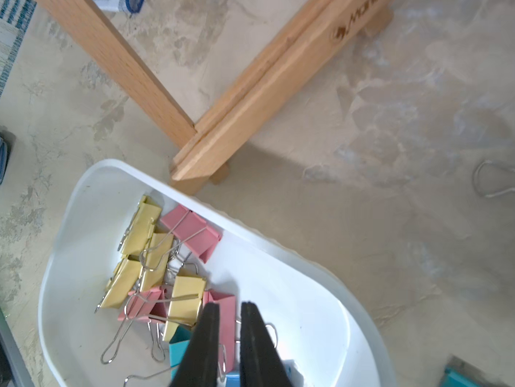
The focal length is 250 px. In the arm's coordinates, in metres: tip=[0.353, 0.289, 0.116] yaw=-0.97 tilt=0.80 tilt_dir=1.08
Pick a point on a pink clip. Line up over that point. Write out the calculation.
Pink clip: pixel (190, 229)
Spot straight below the gripper: (287, 281)
Error right in the image ~ -0.080 m
Error up in the image ~ 0.037 m
Image right, in the arm's axes = (cos(yaw), sin(yaw)) = (cos(-0.97), sin(-0.97)) = (0.565, -0.825)
Image up, in the arm's axes = (-sin(yaw), cos(yaw)) = (0.825, 0.565)
Move = error right * image right + error up * image up = -0.080 * (0.565, -0.825) + 0.037 * (0.825, 0.565) = (-0.015, 0.087) m
New position = tip + move = (0.353, 0.289) + (-0.015, 0.087) = (0.338, 0.376) m
Length of the move = sqrt((-0.015)**2 + 0.087**2) = 0.088 m
Already lined up (within 0.02 m)? 0.088 >= 0.02, so no
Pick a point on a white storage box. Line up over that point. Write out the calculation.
White storage box: pixel (331, 342)
Spot straight below the gripper: (287, 281)
Error right in the image ~ 0.028 m
Error up in the image ~ -0.034 m
Image right, in the arm's axes = (cos(yaw), sin(yaw)) = (cos(-0.97), sin(-0.97)) = (0.565, -0.825)
Image up, in the arm's axes = (-sin(yaw), cos(yaw)) = (0.825, 0.565)
Move = error right * image right + error up * image up = 0.028 * (0.565, -0.825) + (-0.034) * (0.825, 0.565) = (-0.012, -0.042) m
New position = tip + move = (0.353, 0.289) + (-0.012, -0.042) = (0.341, 0.247) m
Length of the move = sqrt((-0.012)**2 + (-0.042)**2) = 0.044 m
Already lined up (within 0.02 m)? 0.044 >= 0.02, so no
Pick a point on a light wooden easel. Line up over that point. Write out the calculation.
Light wooden easel: pixel (346, 8)
Spot straight below the gripper: (287, 281)
Error right in the image ~ 0.053 m
Error up in the image ~ 0.143 m
Image right, in the arm's axes = (cos(yaw), sin(yaw)) = (cos(-0.97), sin(-0.97)) = (0.565, -0.825)
Image up, in the arm's axes = (-sin(yaw), cos(yaw)) = (0.825, 0.565)
Move = error right * image right + error up * image up = 0.053 * (0.565, -0.825) + 0.143 * (0.825, 0.565) = (0.148, 0.037) m
New position = tip + move = (0.353, 0.289) + (0.148, 0.037) = (0.501, 0.326) m
Length of the move = sqrt(0.148**2 + 0.037**2) = 0.153 m
Already lined up (within 0.02 m)? 0.153 >= 0.02, so no
